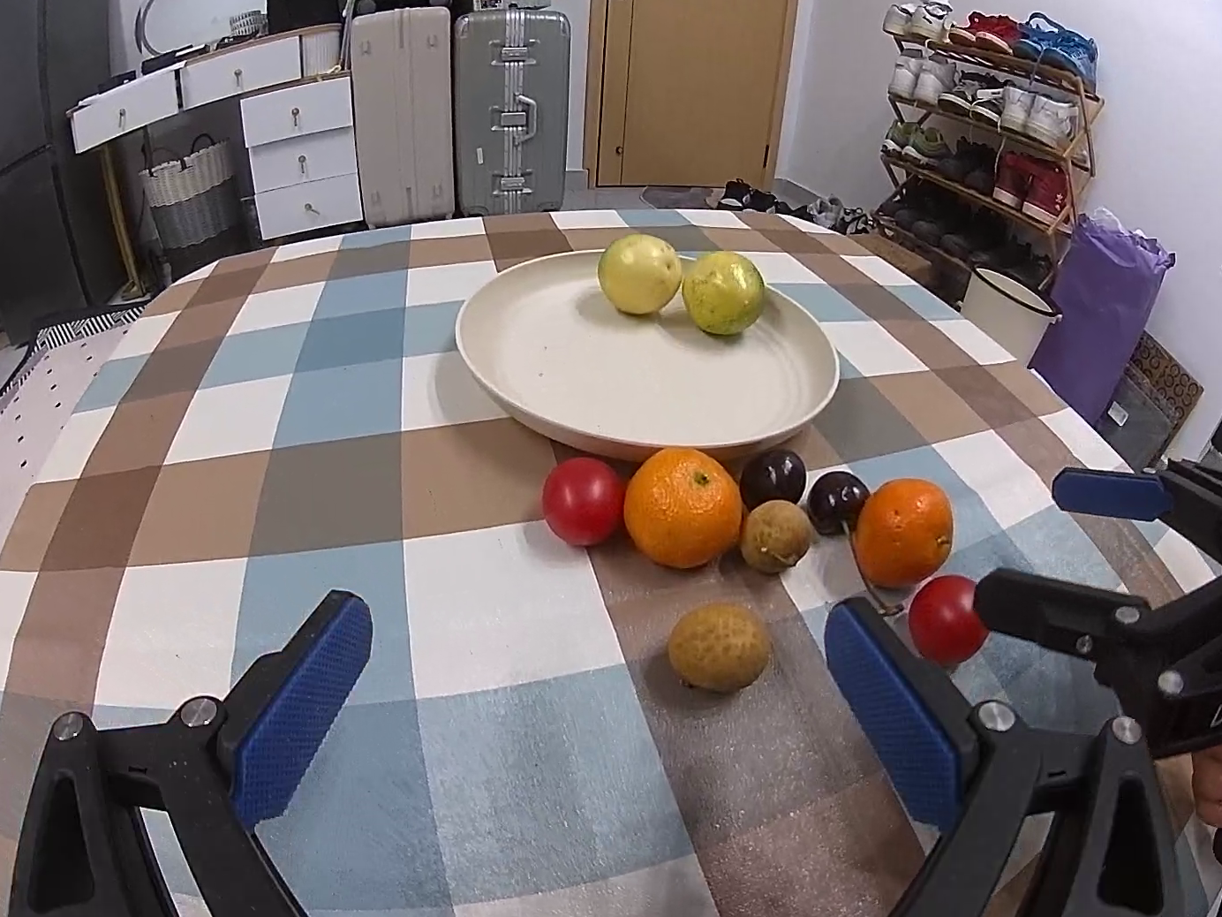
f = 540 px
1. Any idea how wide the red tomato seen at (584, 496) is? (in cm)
Around 3.4 cm across.
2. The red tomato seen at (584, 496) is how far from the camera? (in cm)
Looks like 22.1 cm.
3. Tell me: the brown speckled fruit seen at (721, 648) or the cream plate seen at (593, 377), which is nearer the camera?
Going with the brown speckled fruit.
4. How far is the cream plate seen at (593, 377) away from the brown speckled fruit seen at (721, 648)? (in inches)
7.8 in or so.
